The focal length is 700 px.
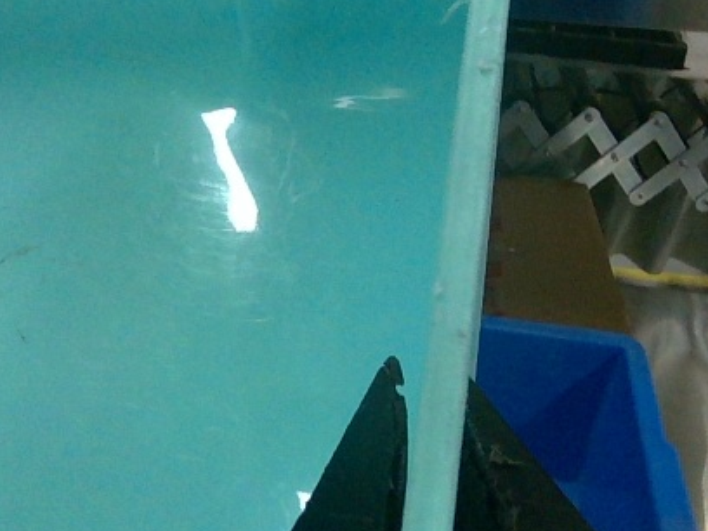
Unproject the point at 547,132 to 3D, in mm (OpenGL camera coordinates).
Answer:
(343, 238, -1228)

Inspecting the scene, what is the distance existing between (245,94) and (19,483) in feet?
0.353

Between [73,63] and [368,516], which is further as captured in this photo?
[73,63]

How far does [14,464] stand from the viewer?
0.163 meters

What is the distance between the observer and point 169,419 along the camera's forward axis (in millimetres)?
163

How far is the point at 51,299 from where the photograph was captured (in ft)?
0.595

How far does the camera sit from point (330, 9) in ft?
0.573

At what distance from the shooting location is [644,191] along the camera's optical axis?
1232mm

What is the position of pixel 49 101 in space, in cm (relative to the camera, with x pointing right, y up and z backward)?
(-8.6, 4.6, -19.4)

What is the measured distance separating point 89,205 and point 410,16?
0.097 meters

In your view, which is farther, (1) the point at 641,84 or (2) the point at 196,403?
(1) the point at 641,84

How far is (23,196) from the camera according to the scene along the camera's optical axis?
187 millimetres

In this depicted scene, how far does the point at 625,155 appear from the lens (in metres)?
1.210

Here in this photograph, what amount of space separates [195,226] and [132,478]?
6.0 centimetres

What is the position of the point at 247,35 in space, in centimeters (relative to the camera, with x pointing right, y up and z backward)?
(-2.8, 6.0, -18.0)

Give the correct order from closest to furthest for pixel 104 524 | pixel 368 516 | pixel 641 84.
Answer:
pixel 368 516 → pixel 104 524 → pixel 641 84

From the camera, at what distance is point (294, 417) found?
0.165m

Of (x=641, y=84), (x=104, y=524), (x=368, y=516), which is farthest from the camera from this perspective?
(x=641, y=84)

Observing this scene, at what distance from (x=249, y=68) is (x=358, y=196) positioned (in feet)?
0.150

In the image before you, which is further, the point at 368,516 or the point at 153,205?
the point at 153,205

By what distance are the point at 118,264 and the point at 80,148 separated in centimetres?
3.6

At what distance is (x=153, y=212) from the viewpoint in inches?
7.03

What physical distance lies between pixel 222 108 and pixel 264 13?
27mm
